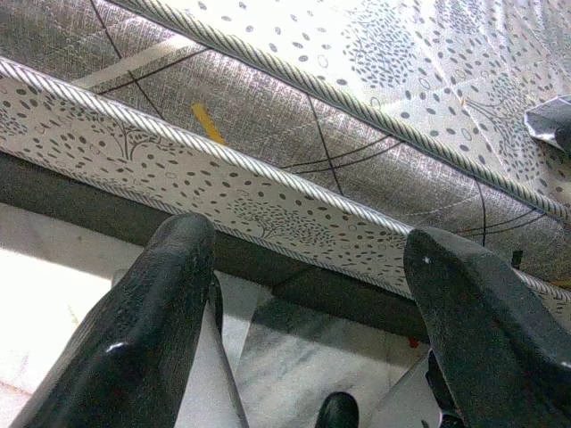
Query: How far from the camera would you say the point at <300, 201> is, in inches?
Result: 11.8
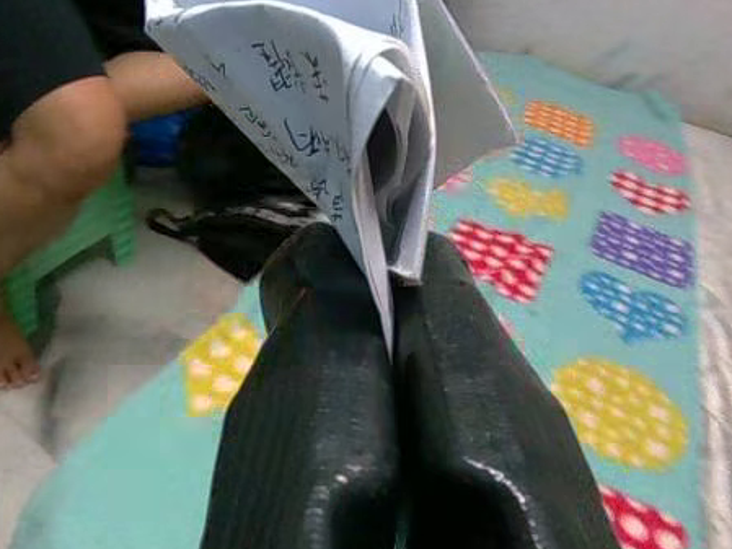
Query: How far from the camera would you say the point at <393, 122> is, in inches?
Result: 3.0
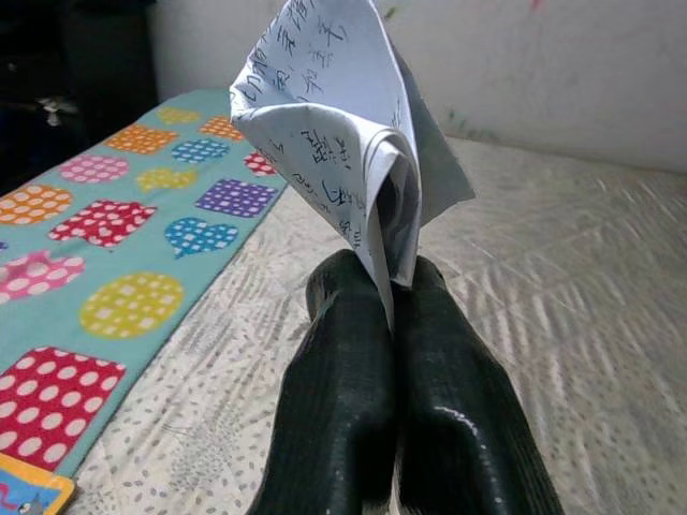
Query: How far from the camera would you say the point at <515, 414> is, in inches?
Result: 2.4
